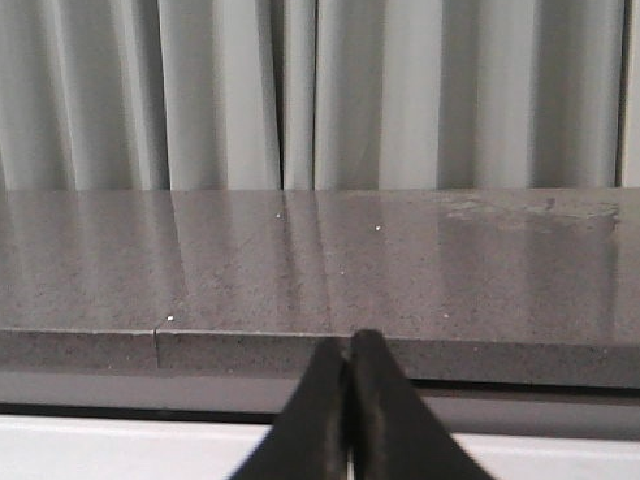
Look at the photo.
Prompt: i need the depth for the surface at (439, 334)
I need it in cm. Leave out the unit.
Response: 56.3

Prompt: i need the depth for the surface at (419, 465)
I need it in cm. Leave out the unit.
Response: 7.3

Prompt: i need the depth for the surface at (161, 33)
I need it in cm. Leave out the unit.
Response: 114.5

